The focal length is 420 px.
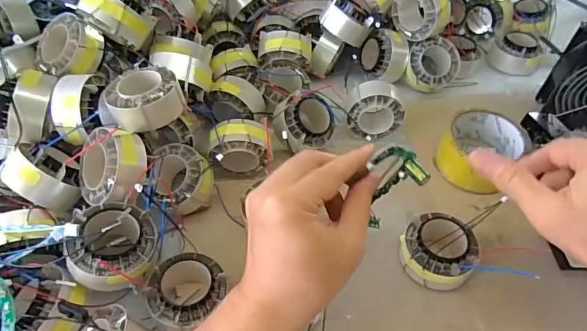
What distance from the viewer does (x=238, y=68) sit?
494 mm

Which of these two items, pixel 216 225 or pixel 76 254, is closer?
pixel 76 254

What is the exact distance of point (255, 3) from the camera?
1.759 feet

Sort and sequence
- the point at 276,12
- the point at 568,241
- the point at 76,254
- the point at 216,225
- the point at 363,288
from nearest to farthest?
the point at 568,241
the point at 76,254
the point at 363,288
the point at 216,225
the point at 276,12

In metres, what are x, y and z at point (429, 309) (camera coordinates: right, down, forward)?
(0.122, 0.129, 0.373)

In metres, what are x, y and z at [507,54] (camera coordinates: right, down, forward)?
(0.298, -0.155, 0.580)

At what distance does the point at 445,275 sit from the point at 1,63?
458mm

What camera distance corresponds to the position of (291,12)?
1.916ft

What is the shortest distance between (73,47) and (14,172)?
0.411 feet

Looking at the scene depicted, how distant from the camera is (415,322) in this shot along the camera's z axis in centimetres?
36.7

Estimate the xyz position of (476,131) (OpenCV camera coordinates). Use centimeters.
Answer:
(21.4, -4.0, 48.6)

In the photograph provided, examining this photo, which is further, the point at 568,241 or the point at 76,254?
the point at 76,254

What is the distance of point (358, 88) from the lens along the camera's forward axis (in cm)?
47.0

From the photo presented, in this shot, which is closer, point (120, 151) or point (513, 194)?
point (513, 194)

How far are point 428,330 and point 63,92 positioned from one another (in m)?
0.384

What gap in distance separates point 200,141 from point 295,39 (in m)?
0.167

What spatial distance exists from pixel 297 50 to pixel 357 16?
0.089m

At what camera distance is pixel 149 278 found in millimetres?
352

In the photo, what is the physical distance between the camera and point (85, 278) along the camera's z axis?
321mm

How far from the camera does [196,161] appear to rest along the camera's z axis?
1.337ft

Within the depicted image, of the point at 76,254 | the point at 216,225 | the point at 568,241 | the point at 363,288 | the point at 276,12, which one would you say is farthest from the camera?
the point at 276,12

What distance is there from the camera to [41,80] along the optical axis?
37.2cm

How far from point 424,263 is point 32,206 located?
1.121 ft
